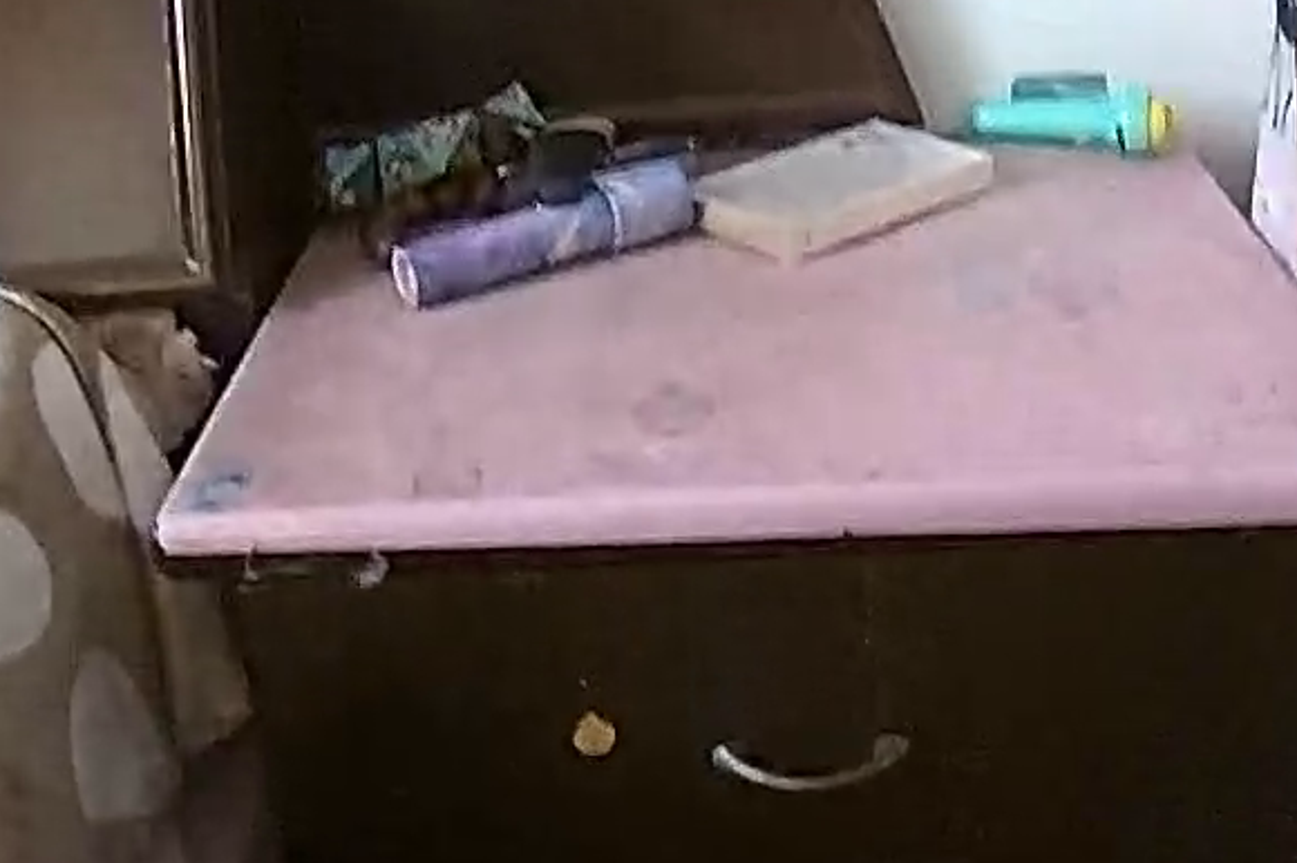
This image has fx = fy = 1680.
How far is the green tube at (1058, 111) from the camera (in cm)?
94.4
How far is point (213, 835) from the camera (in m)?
0.69
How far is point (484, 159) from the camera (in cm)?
83.5
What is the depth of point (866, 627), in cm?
63.4
